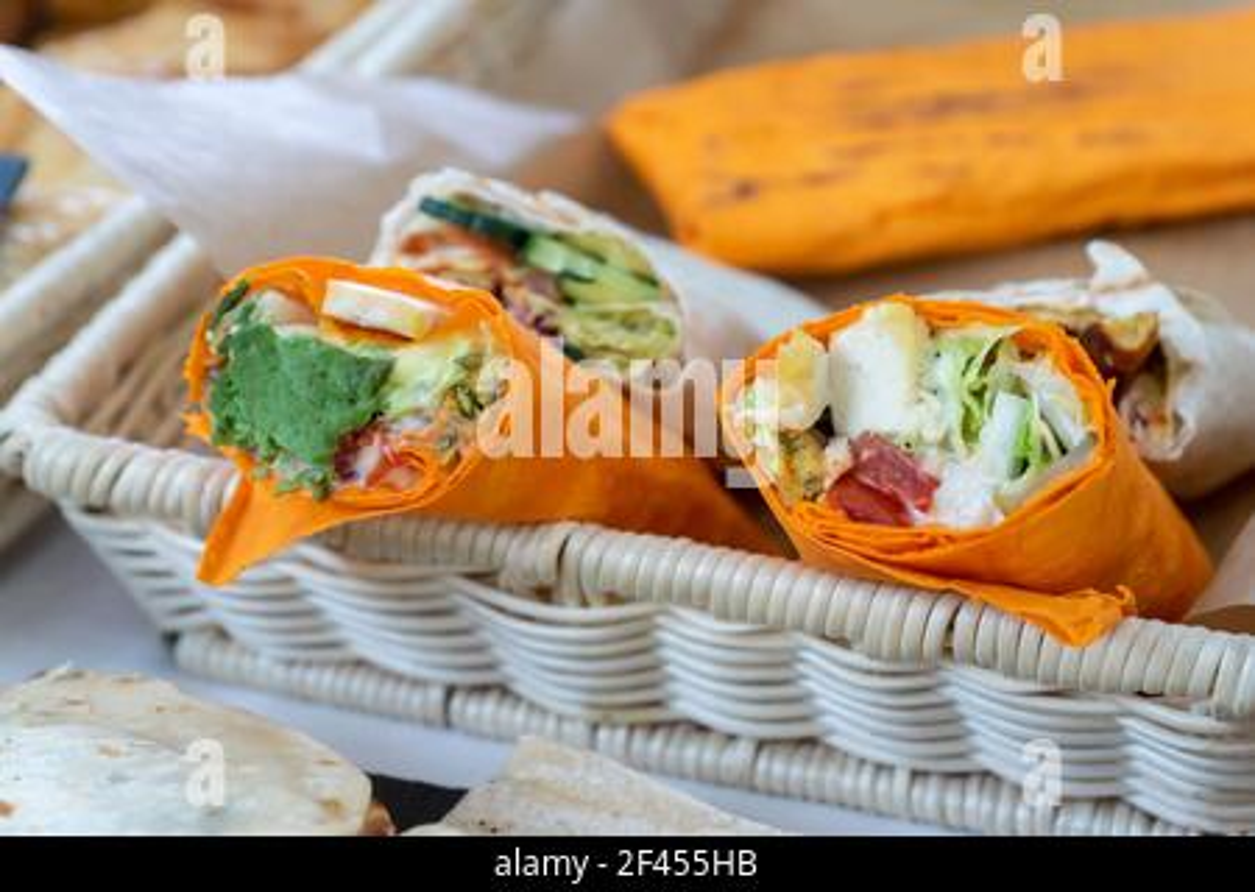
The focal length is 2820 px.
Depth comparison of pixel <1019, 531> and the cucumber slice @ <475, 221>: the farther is the cucumber slice @ <475, 221>.
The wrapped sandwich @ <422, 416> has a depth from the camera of 52 centimetres.
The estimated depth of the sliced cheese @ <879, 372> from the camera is 51 centimetres.
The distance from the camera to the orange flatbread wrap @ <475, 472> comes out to 52 centimetres.
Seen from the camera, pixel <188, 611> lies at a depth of 60 centimetres.
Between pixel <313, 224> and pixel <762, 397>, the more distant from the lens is pixel <313, 224>.
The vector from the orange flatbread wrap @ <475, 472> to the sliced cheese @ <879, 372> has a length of 8 centimetres.
